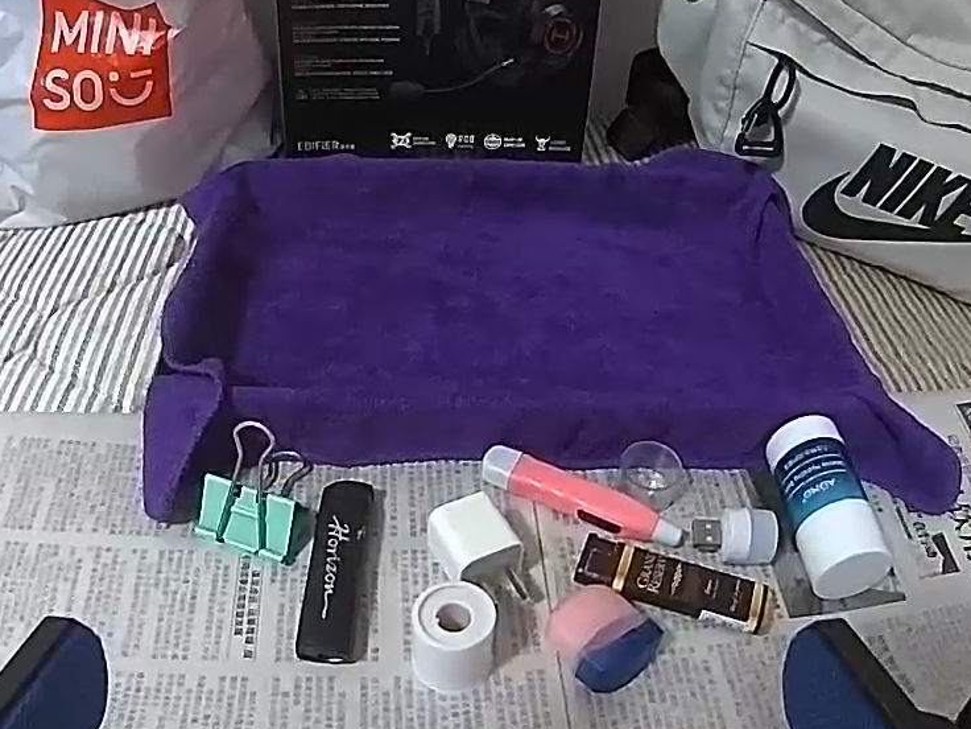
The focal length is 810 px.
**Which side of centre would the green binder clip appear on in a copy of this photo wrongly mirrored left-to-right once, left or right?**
right

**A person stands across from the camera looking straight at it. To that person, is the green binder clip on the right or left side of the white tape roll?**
right

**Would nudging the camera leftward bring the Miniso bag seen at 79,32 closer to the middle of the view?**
yes

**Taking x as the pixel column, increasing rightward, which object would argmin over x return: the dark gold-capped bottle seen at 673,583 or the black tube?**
the black tube

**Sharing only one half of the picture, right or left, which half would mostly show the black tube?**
left

